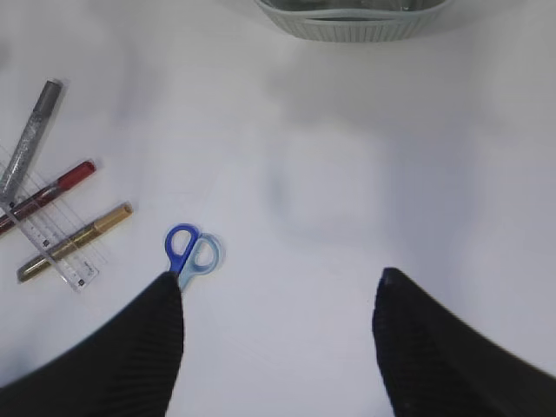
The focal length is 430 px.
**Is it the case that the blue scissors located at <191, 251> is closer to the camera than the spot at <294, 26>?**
nope

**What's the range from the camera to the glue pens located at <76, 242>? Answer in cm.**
Somewhere near 39.6 centimeters.

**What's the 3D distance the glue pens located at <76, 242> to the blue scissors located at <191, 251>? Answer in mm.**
approx 110 millimeters

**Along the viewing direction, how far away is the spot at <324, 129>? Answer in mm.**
Estimated at 366 millimeters.

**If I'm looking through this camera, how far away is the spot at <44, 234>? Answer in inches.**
Depth: 16.0 inches.

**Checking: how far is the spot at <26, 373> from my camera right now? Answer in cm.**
41.5 centimeters, roughly.

